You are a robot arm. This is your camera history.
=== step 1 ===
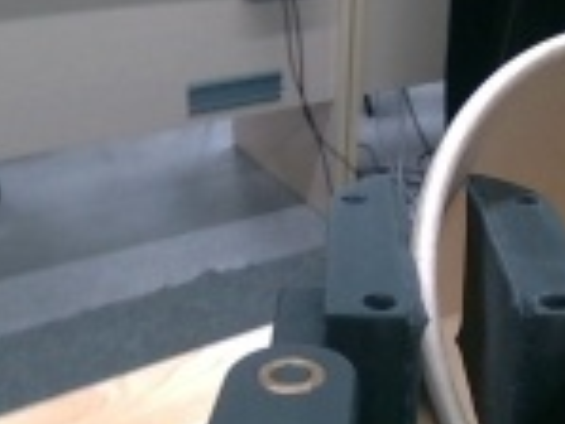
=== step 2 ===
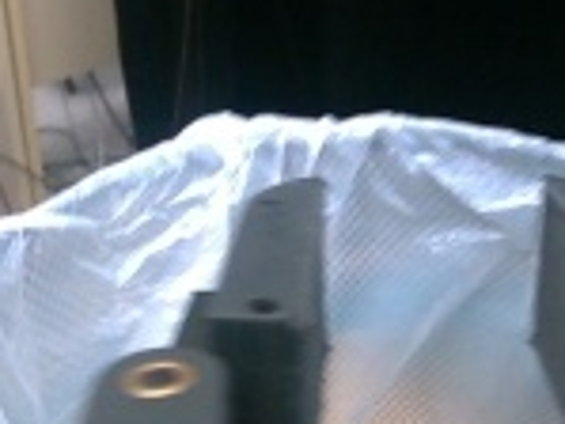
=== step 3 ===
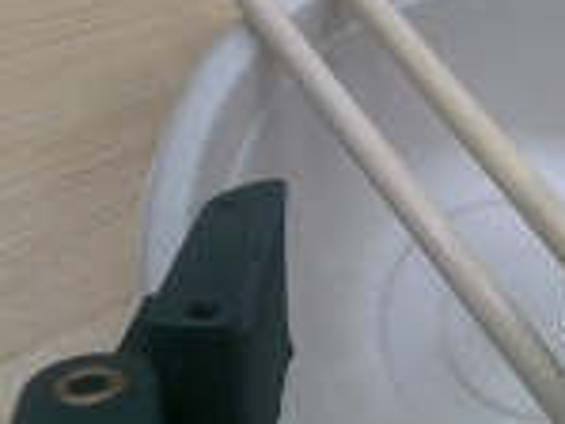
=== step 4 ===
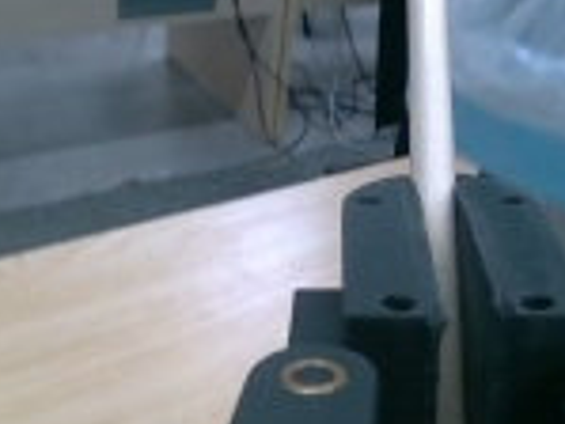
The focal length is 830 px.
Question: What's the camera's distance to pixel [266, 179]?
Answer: 181.5 centimetres

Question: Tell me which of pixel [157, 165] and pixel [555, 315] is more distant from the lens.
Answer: pixel [157, 165]

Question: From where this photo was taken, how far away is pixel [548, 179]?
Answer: 28.5 centimetres

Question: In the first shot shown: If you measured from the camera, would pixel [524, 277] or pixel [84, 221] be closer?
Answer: pixel [524, 277]

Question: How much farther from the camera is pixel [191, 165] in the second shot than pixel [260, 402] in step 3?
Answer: 15.6 centimetres

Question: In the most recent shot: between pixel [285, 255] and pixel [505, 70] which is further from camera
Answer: pixel [285, 255]

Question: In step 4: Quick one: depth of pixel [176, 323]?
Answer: 51.2 centimetres

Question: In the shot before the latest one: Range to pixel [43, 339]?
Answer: 15.9 centimetres

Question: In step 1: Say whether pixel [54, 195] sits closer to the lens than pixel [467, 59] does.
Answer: no

